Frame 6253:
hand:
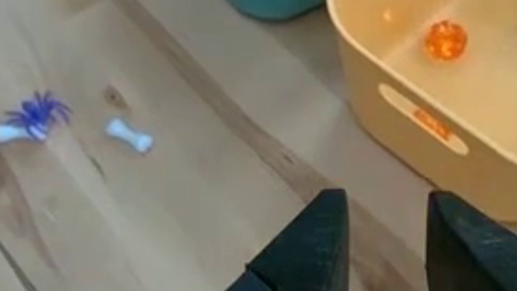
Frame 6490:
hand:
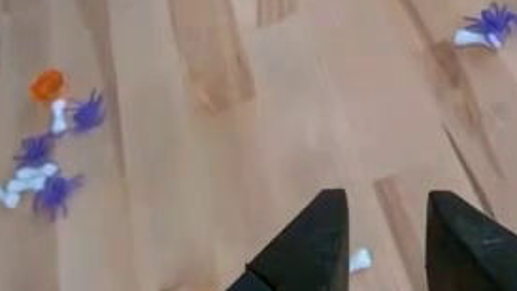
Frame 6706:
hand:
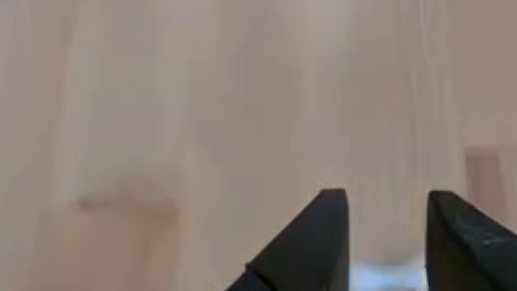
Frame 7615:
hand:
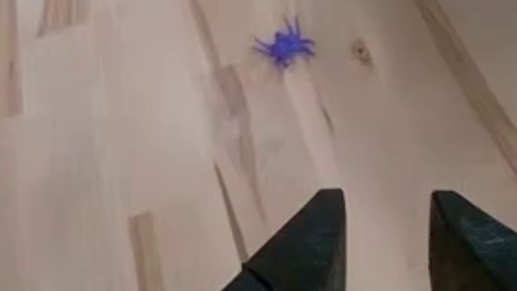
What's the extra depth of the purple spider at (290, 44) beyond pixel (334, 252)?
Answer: 9.1 inches
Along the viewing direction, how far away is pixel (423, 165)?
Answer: 10.3 inches
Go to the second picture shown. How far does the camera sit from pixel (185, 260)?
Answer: 12.7 inches
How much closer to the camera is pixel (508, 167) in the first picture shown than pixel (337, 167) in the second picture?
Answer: 3.5 inches
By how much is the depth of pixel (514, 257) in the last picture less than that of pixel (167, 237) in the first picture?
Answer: 8.8 inches
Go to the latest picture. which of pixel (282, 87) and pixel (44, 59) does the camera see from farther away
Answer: pixel (44, 59)
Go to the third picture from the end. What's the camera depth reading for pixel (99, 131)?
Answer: 15.5 inches
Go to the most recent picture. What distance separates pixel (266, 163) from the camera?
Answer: 11.1 inches
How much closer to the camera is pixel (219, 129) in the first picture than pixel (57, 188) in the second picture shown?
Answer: 2.2 inches
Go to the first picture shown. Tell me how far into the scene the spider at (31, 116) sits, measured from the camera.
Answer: 13.3 inches
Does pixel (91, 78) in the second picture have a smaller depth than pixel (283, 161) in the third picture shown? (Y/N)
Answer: N
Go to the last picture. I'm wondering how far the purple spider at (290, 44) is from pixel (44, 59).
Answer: 5.3 inches
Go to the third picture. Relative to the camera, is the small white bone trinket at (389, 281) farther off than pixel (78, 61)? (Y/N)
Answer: N
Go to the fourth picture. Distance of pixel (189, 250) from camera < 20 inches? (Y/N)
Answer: Y
